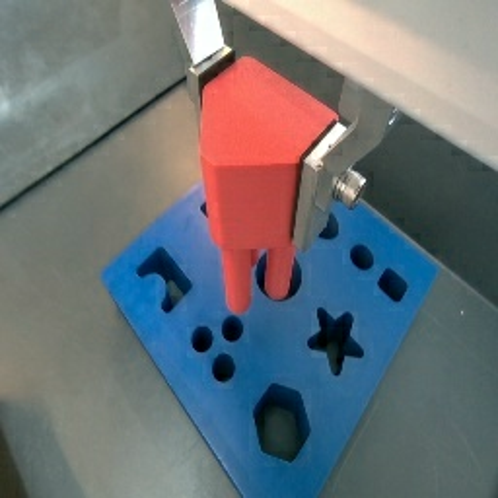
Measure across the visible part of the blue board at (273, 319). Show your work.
Real size ~ 22.9 cm
Opposite edges: (184, 408), (376, 217)
Size in the image = sqrt((376 - 184)**2 + (408 - 217)**2) = 271 px
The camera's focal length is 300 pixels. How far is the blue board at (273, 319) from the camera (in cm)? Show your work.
Distance = focal length * real size / size in the image = 300 * 22.9 / 271 = 25.4 cm
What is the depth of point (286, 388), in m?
0.240
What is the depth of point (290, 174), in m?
0.108
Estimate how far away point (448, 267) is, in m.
0.341
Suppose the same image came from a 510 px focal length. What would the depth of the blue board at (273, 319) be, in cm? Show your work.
Distance = focal length * real size / size in the image = 510 * 22.9 / 271 = 43.1 cm
